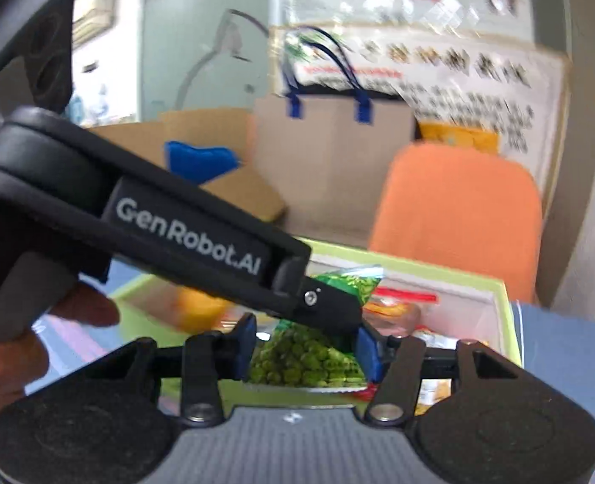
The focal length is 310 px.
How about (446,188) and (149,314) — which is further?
(446,188)

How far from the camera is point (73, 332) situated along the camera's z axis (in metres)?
0.278

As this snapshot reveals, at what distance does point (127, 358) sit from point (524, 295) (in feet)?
2.248

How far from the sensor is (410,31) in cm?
73.7

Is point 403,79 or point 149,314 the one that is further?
point 403,79

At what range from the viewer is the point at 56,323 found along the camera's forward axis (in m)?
0.285

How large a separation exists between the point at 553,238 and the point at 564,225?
59 millimetres

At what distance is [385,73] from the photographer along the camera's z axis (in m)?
0.837

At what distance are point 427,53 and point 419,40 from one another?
0.047 meters

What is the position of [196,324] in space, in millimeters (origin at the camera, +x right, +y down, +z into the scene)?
(-73, 59, 214)

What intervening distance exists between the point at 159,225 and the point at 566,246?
3.720 feet

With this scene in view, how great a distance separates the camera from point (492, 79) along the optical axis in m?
0.682

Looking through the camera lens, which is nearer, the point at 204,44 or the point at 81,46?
the point at 204,44

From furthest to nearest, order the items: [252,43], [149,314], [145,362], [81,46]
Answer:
[81,46], [252,43], [149,314], [145,362]

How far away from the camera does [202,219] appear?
0.068m

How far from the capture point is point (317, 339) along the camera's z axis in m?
0.121

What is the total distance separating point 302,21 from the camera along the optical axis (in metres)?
0.862

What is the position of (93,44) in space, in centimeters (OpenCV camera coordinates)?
(-128.6, -125.1, 138.8)

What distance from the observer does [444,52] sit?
2.354ft

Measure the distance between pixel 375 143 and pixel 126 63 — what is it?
145.8 cm

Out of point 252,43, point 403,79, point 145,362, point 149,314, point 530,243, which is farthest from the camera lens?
point 252,43

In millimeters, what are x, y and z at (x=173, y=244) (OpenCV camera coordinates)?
(-27, 0, 65)

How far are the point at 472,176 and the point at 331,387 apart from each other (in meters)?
0.589
